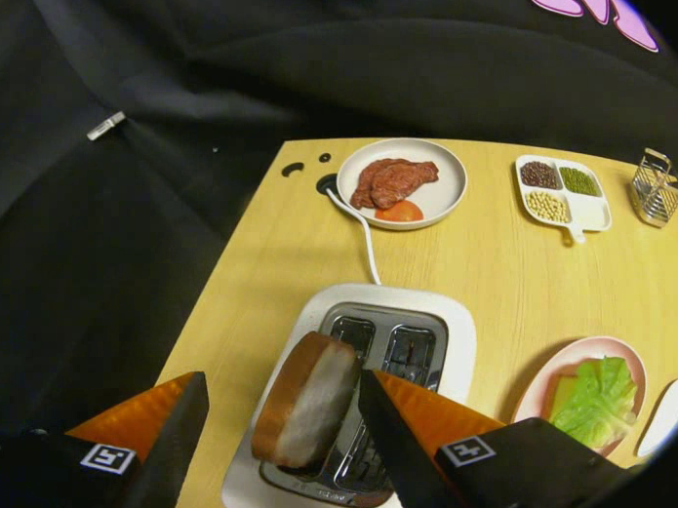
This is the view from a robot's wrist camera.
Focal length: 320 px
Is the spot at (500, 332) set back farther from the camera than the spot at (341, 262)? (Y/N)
N.

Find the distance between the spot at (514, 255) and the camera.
383 millimetres.

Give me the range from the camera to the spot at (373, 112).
570 millimetres.

